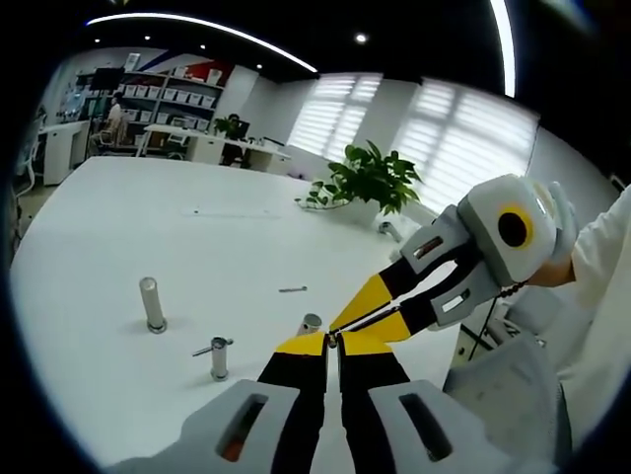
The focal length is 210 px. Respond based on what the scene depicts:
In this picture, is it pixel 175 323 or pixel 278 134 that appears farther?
pixel 278 134

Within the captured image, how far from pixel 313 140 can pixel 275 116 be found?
1.810 metres

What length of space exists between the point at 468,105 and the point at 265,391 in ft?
10.112

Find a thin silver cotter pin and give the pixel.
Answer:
(366,320)

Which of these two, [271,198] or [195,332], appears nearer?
[195,332]

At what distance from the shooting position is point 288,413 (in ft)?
0.144

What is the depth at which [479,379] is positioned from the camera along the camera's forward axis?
0.206 m

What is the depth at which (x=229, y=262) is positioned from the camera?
1.066 ft

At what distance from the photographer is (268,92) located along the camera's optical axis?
4.396m

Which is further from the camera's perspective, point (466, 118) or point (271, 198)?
point (466, 118)

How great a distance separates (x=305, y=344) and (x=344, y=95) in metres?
4.074

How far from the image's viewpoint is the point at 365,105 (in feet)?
9.356

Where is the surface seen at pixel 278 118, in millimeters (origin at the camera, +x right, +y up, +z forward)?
(-1245, 2941, 4320)

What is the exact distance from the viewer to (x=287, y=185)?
1.075 metres

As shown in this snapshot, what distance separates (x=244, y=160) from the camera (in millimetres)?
3619

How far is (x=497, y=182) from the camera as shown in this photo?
3.66 inches

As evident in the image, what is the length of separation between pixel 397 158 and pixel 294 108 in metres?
4.264

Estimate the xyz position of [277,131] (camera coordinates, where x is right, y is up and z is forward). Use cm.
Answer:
(-123.2, 255.6, 431.5)

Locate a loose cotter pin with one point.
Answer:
(291,288)
